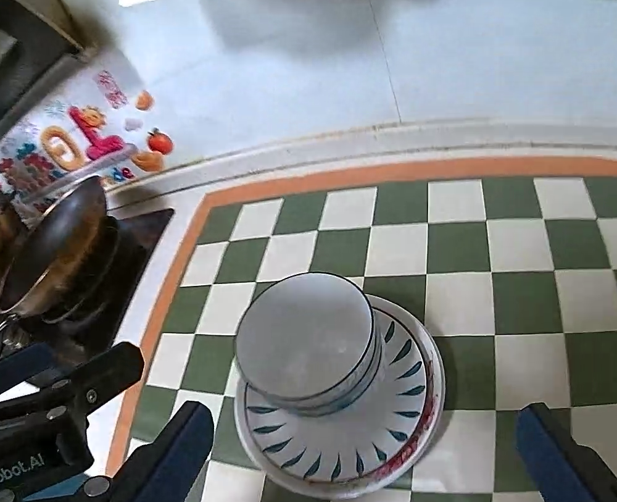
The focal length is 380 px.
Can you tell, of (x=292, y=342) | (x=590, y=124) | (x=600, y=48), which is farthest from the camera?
(x=590, y=124)

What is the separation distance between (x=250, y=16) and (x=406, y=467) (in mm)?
557

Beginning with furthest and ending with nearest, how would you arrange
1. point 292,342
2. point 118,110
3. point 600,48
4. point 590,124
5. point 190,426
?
point 118,110 → point 590,124 → point 600,48 → point 292,342 → point 190,426

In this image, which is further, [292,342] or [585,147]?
[585,147]

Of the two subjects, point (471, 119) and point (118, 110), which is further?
point (118, 110)

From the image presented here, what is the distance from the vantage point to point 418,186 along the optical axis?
0.51m

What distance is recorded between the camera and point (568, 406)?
0.881 feet

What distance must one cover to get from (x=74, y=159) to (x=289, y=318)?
29.70 inches

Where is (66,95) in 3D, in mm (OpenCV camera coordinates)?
(-488, -319, 600)

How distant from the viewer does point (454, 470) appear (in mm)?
277

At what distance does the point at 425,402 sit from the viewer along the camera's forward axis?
0.944ft

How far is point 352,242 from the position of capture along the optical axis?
48.9 cm

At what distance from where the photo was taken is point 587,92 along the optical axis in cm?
39.9

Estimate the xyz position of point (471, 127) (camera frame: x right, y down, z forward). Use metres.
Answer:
(0.231, -0.188, 0.505)

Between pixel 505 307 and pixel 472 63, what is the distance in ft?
1.06

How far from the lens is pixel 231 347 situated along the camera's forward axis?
1.493 ft

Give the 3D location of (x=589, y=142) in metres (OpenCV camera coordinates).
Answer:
(0.408, -0.180, 0.441)

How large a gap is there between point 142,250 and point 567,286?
2.213ft

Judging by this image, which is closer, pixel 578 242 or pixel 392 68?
pixel 578 242

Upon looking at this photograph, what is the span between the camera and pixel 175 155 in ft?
2.30

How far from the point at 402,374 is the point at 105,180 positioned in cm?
78.8

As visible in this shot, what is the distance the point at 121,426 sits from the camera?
442 mm

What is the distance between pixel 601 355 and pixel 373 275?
0.27 m
